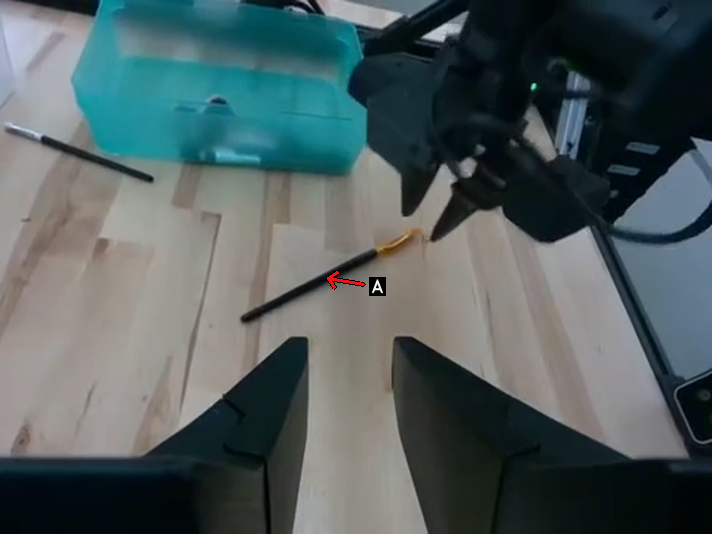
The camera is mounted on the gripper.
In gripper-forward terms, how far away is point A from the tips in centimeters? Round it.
26 cm
